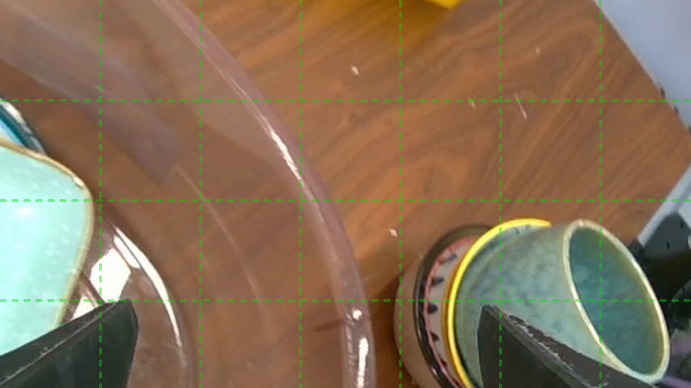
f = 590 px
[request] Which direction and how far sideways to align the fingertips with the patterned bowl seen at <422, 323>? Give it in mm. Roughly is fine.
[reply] 62 mm right.
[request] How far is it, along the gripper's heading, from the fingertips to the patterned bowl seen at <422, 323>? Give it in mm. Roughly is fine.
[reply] 114 mm.
